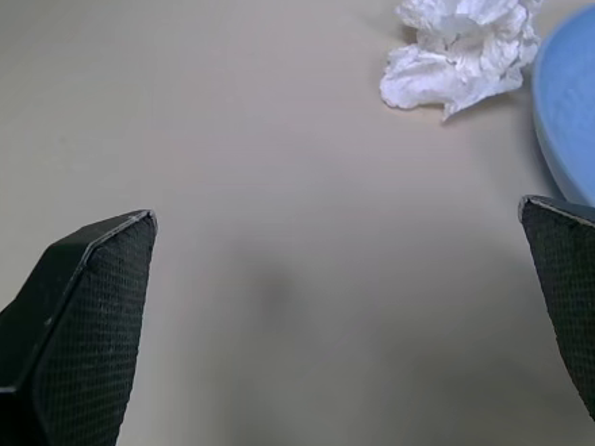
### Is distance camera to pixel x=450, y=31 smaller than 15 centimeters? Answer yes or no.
No

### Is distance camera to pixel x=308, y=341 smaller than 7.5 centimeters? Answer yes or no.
No

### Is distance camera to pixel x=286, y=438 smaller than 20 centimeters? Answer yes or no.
Yes

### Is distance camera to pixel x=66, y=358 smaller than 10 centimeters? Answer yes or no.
Yes

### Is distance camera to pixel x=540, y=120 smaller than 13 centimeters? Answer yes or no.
No

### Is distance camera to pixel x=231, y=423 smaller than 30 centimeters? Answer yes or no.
Yes

